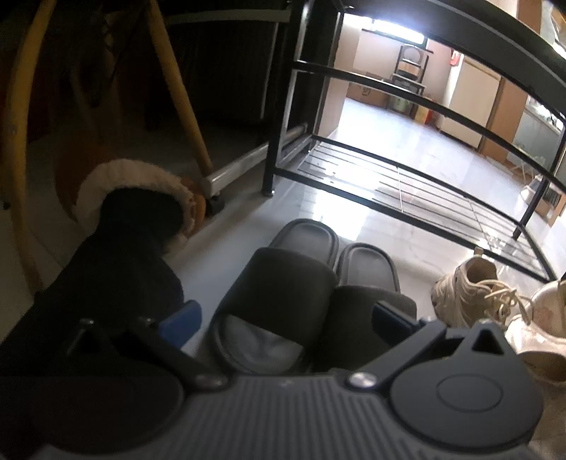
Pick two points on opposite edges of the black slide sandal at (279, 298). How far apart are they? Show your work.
Real span ≈ 9.9 cm
Edge pixels: (234, 282), (325, 315)
Span in the image = √((325 - 234)² + (315 - 282)²) = 97 px
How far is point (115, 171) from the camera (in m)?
0.250
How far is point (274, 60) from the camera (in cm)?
48.2
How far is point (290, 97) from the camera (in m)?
0.387
